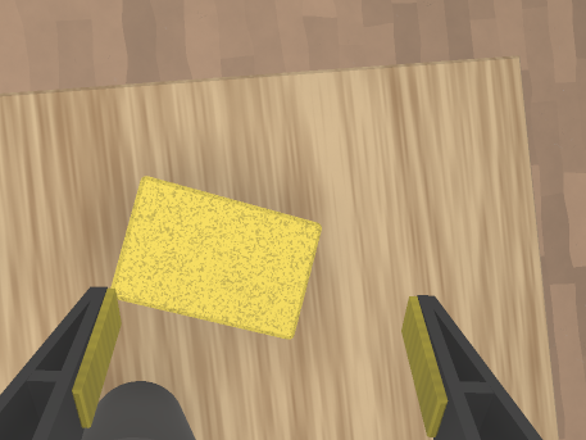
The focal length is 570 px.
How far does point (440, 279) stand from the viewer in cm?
31.9

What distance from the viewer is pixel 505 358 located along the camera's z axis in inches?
12.97

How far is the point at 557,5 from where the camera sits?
1041mm

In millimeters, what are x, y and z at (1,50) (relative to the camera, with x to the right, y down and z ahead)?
(-437, -254, 825)

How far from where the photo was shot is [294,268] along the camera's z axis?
26.6cm

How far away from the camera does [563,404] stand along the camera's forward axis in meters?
1.06

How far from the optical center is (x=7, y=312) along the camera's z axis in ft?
0.88

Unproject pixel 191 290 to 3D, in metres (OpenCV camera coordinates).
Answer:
(-0.046, 0.032, 0.255)

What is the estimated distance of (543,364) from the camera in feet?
1.10

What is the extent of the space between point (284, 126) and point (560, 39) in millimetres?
932

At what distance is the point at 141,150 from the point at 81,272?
0.07 meters

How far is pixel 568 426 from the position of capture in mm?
1062
